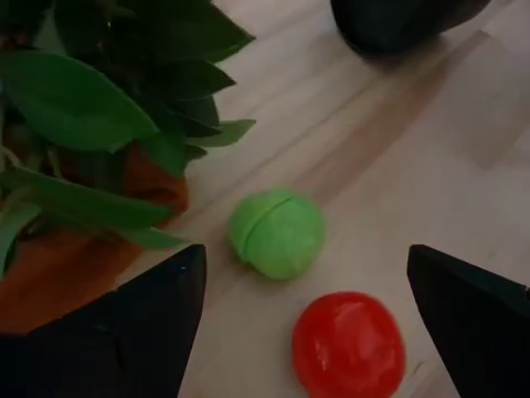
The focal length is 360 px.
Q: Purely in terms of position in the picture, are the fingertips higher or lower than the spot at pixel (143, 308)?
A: higher
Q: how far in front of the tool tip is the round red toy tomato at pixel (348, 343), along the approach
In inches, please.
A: 1.3 in
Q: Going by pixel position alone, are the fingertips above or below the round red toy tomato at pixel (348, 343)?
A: above
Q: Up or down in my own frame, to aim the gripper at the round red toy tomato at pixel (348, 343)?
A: down
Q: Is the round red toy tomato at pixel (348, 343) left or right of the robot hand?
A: right
